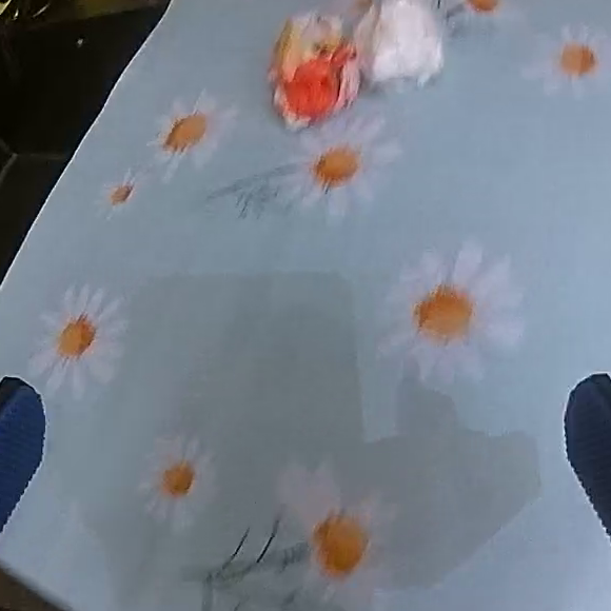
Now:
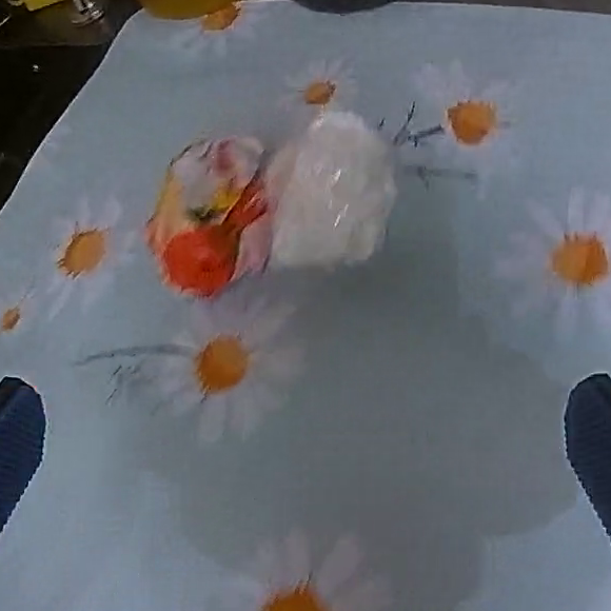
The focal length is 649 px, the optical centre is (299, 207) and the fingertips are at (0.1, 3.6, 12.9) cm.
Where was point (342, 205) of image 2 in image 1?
[420, 32]
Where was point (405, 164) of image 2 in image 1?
[446, 26]
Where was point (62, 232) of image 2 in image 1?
[161, 124]
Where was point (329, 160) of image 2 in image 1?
[408, 2]
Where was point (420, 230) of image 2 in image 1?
[462, 63]
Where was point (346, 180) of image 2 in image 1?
[421, 16]
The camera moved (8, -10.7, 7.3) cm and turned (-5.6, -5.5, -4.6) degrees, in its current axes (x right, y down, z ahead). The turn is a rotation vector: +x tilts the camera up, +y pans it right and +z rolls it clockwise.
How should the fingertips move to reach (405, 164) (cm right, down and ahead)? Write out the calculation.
Match in image 1: (446, 26)
Lens distortion: small
Corrected for the turn = (446, 26) rotated by (5.6, 5.5, 4.6) degrees = (537, -35)
Disparity in y = -35 - 164 = -199 px
Pixels from centre = -35 - 207 = -242 px
Depth = (focal length × move down - pixels from centre × move ahead) / disparity = (649 × (-10.7) - (-242) × 7.3) / (-199) = (-6944.3 - (-1766.6)) / (-199) = -5177.7 / (-199) = 26.0 cm
Right of the camera = (x - centre x) × depth / focal length = (405 - 299) × 26.0 / 649 = 4.2 cm
Down from the camera = (y - centre y) × depth / focal length = (164 - 207) × 26.0 / 649 = -1.7 cm
Offset = (right, down, depth) - fingertips = (4.2, -1.7, 26.0) - (0.1, 3.6, 12.9) = (4.1, -5.3, 13.1) cm
Between the fingers? no
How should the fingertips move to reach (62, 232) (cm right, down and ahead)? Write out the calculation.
Match in image 1: (161, 124)
Lens distortion: small
Corrected for the turn = (161, 124) rotated by (5.6, 5.5, 4.6) degrees = (233, 52)
Disparity in y = 52 - 232 = -180 px
Pixels from centre = 52 - 207 = -155 px
Depth = (focal length × move down - pixels from centre × move ahead) / disparity = (649 × (-10.7) - (-155) × 7.3) / (-180) = (-6944.3 - (-1131.5)) / (-180) = -5812.8 / (-180) = 32.3 cm
Right of the camera ≈ -12.4 cm
Down from the camera ≈ 1.3 cm
Offset = (right, down, depth) - fingertips = (-12.4, 1.3, 32.3) - (0.1, 3.6, 12.9) = (-12.5, -2.3, 19.4) cm
Between the fingers? no
